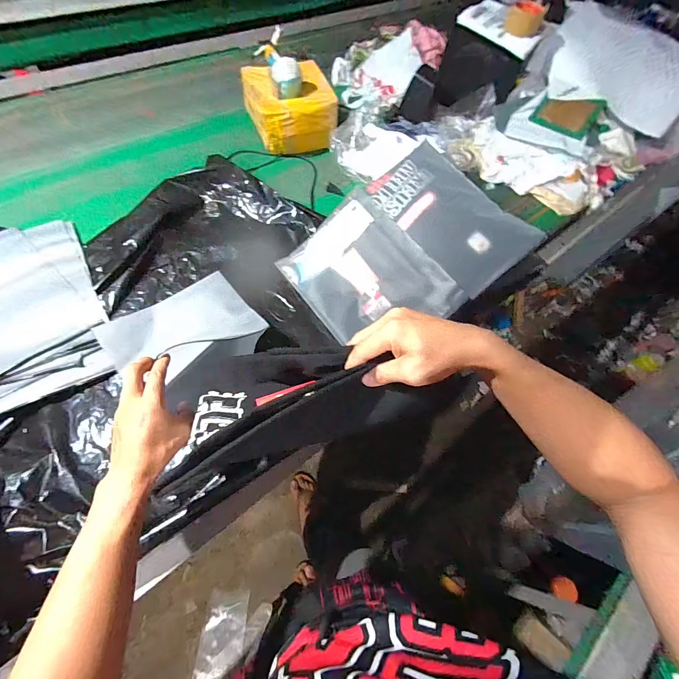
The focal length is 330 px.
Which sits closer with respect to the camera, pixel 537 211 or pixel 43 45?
pixel 537 211

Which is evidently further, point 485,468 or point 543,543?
point 485,468

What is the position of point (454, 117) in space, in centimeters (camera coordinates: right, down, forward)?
(36.4, -70.5, 104.7)

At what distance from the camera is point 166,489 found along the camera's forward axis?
29.2 cm

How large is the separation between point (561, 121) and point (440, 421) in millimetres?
1164

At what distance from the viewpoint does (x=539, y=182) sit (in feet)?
3.12

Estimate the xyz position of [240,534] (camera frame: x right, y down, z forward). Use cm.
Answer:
(-38.9, 76.4, 129.3)

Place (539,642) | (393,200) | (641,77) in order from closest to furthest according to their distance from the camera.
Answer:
(393,200) < (539,642) < (641,77)

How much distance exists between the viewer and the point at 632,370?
169.7cm

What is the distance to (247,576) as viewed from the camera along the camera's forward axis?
4.054ft

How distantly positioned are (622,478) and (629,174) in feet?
3.71

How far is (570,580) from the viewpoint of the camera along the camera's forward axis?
1040 millimetres

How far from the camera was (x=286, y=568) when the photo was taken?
1.25 m

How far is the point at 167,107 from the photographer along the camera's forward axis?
101.2 cm

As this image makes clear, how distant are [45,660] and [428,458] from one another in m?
1.38

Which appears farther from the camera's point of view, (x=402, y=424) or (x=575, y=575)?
(x=402, y=424)

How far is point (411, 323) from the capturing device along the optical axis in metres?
0.32

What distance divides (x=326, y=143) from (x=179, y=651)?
169.2 centimetres

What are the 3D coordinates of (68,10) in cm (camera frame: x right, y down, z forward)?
(-117.3, -142.4, 143.1)

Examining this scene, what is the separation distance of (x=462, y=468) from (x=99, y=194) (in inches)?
61.89

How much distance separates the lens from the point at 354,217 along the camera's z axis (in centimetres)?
69.6

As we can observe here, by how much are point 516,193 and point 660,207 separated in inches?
27.89

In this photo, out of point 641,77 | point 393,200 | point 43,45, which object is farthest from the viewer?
point 43,45
